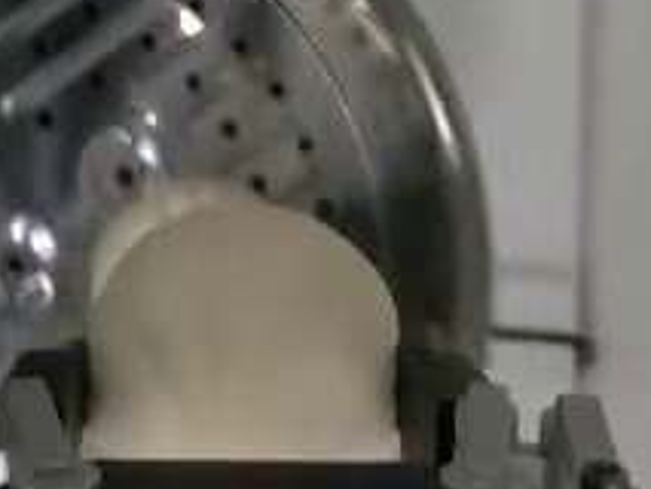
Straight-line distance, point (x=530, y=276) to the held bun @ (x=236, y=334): 38.5 centimeters.
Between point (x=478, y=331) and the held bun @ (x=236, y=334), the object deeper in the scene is point (x=478, y=331).
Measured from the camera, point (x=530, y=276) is 58.0 centimeters away.
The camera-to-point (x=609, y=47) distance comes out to 60.2 centimeters.
